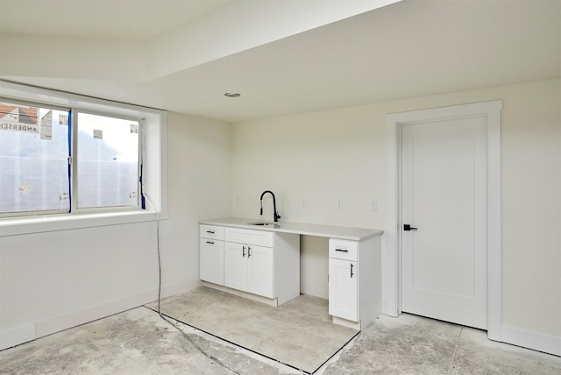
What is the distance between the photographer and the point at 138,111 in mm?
3568

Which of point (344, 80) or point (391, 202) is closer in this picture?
point (344, 80)

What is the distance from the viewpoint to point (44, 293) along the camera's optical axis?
113 inches

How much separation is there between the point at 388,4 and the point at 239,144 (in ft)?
10.7

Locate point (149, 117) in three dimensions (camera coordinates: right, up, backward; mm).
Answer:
(-1542, 820, -3852)

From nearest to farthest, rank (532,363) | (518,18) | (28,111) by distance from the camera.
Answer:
(518,18) → (532,363) → (28,111)

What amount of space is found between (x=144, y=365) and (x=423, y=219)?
276 centimetres

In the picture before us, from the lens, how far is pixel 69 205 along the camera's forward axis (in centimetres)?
329

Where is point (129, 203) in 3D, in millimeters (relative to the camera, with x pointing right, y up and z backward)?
(-1755, -188, -3799)

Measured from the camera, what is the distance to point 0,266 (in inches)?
105

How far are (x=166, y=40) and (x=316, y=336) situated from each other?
273cm

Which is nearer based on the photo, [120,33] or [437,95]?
[120,33]

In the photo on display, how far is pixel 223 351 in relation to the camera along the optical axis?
8.53 ft

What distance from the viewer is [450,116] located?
3000 mm

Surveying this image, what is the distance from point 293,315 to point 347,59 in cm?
245

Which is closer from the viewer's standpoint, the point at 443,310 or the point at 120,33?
the point at 120,33

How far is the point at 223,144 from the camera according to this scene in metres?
4.56

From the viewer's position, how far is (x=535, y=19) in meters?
1.68

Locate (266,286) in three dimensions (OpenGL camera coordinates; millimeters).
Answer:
(-147, -1076, -3539)

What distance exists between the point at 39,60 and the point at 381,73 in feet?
8.69

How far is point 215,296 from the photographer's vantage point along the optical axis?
384cm

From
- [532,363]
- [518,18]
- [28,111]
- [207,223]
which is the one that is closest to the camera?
[518,18]

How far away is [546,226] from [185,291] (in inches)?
145
